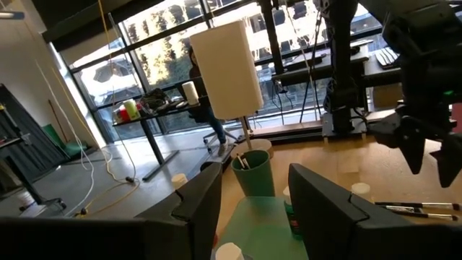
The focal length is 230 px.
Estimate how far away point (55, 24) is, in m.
3.88
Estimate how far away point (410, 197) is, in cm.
43.8
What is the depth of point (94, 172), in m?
3.75
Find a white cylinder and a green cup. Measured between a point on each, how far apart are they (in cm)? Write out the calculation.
White cylinder: pixel (188, 86), depth ≈ 226.0 cm
Green cup: pixel (254, 178), depth ≈ 47.4 cm
Difference across the image ≈ 71.6 cm
Depth difference = 226.0 - 47.4 = 178.6 cm
Distance = √(difference across the image² + depth difference²) = √(71.6² + 178.6²) = 192.4 cm
